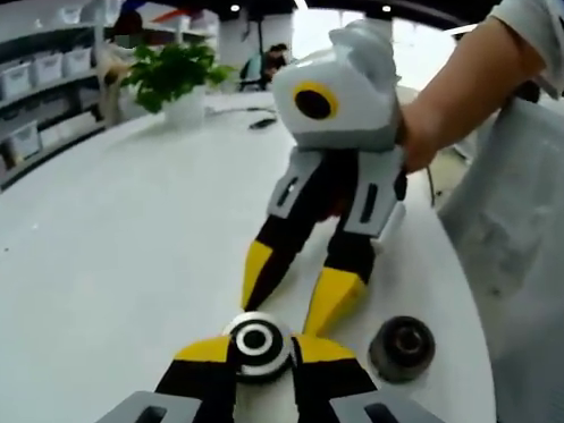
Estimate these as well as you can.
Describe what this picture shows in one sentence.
A person's arm holds a grey and white gripper with black and yellow fingers over a white table, near a round metal part that is also at the tips of the camera's own gripper, with a dark cylindrical part to the right and a potted plant and shelves behind.
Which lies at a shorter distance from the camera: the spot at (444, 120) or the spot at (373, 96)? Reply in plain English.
It looks like the spot at (373, 96) is nearer.
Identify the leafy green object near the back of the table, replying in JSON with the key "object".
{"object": "potted plant"}
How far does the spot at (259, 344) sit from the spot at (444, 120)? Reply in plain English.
approx 0.24 m
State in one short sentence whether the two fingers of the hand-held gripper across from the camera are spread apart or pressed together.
The two fingers are spread apart.
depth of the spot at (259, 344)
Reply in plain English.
0.12 m from the camera.
